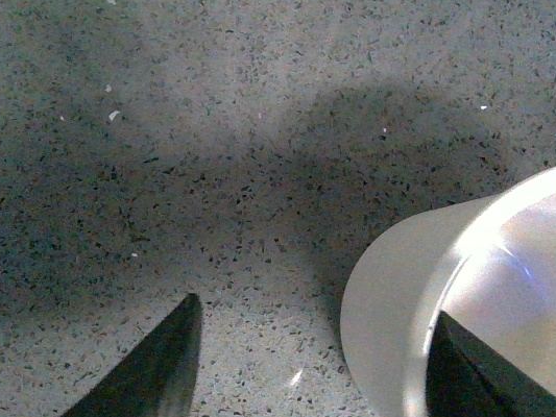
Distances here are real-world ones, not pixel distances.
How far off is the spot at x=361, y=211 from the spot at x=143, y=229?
I get 8.3 cm.
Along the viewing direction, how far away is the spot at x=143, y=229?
Depth: 15.4 cm.
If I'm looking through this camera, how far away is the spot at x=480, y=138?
About 17.0 cm.
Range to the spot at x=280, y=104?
Looks like 16.5 cm.
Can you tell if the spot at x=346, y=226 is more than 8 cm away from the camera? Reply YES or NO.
YES
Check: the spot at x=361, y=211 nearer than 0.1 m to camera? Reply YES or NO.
NO
